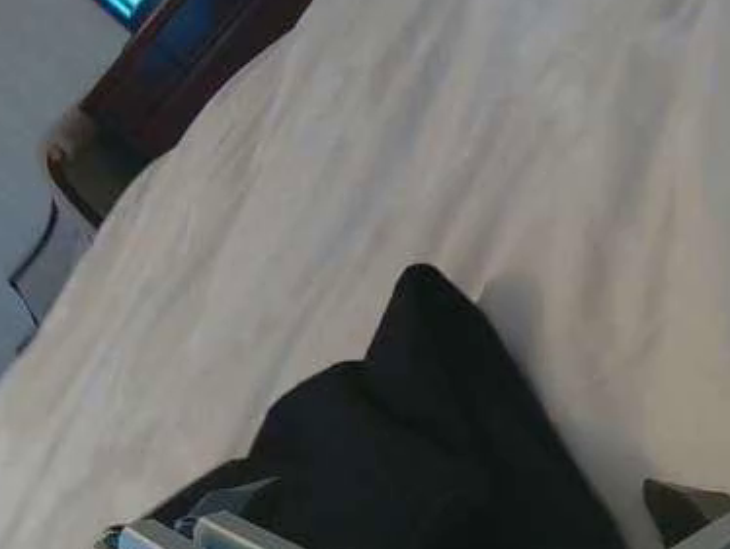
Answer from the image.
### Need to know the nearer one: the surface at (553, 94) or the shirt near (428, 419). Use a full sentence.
Depth-wise, of the surface at (553, 94) and the shirt near (428, 419), the nearer is the shirt near (428, 419).

